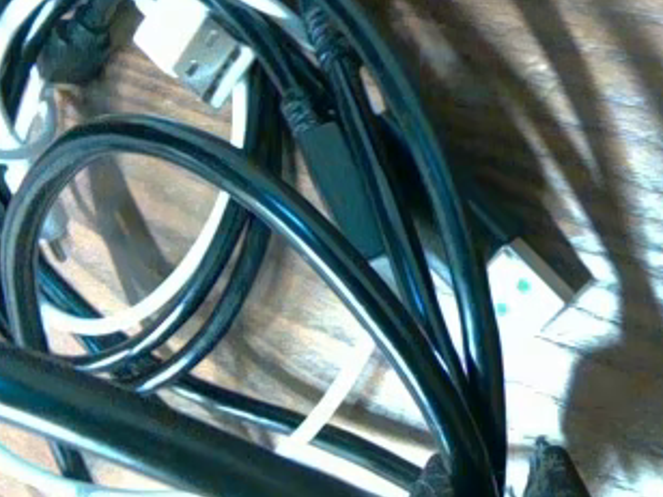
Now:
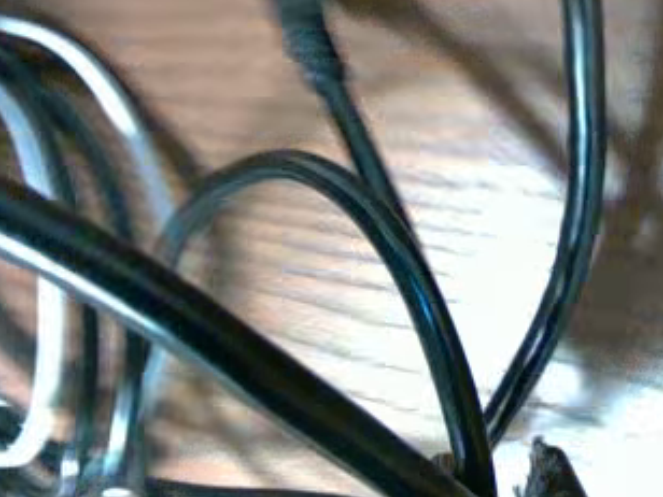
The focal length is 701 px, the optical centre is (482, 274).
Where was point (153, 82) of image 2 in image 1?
hidden
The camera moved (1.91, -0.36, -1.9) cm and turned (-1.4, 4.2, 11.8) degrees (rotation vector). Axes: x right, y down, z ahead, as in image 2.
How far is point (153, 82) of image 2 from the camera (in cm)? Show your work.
Match in image 1: hidden, so can't triangulate
Depth by eye ≈ 13.4 cm
